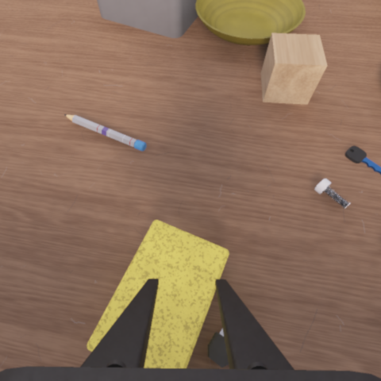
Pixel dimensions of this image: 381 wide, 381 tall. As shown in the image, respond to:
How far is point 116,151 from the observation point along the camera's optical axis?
30.0cm

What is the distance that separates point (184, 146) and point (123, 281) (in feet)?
0.538

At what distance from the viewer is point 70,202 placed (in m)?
0.268

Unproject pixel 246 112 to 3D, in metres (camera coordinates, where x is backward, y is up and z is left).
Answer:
(-0.330, 0.094, -0.067)

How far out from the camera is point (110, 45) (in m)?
0.391

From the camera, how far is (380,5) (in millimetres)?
444

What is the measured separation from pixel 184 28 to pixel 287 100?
0.193 m

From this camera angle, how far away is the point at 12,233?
252mm

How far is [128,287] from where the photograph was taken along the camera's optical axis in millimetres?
193

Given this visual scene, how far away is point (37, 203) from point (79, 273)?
0.088 meters

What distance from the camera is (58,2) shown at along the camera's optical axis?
0.447 m

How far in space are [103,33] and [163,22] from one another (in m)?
0.094

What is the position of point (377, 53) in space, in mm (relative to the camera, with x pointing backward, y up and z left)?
(-385, 190, -259)

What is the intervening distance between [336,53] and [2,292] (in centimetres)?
48.4

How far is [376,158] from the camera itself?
29.8 cm

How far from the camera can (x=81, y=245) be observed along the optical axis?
24.7cm

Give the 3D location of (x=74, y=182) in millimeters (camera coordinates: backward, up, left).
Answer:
(-280, 8, 121)

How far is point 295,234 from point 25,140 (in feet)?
1.010
